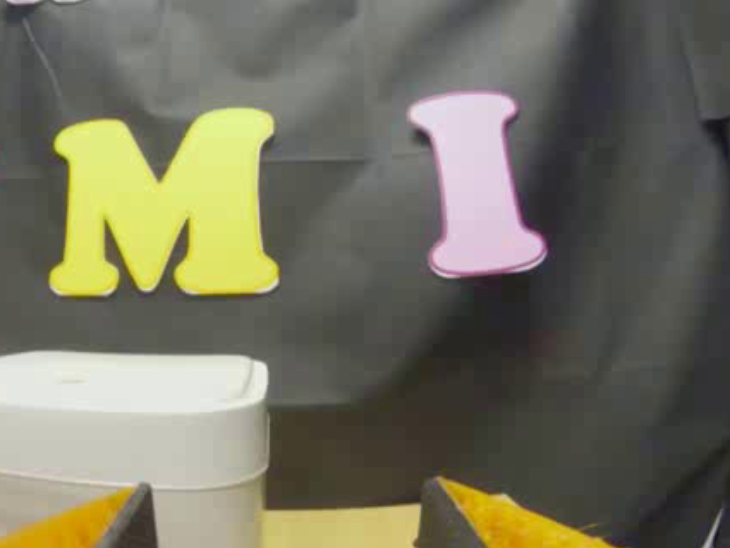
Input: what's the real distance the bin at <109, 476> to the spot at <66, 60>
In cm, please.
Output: 86.4 cm
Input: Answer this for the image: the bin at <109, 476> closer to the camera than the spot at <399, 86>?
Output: yes
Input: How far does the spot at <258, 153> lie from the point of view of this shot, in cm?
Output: 77.8 cm
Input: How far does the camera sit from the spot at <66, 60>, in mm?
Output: 782 mm
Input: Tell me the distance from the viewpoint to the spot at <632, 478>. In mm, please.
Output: 722 mm
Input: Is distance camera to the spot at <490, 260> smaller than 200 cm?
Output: yes
